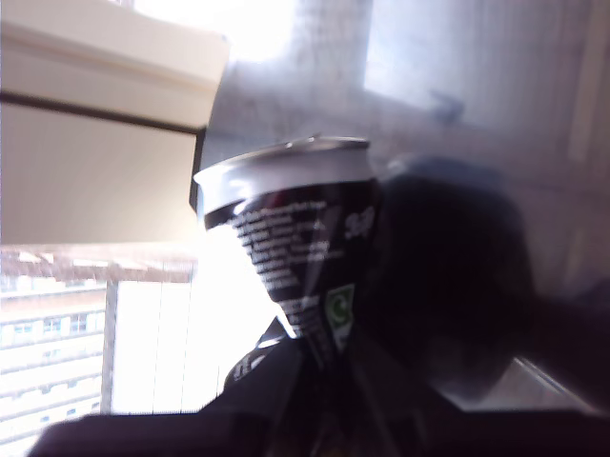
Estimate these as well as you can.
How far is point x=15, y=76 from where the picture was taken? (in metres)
0.298
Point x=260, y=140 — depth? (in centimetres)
21.8
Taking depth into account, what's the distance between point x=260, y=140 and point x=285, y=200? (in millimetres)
125
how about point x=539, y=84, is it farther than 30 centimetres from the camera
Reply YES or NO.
NO
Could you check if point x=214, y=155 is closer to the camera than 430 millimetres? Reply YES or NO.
YES
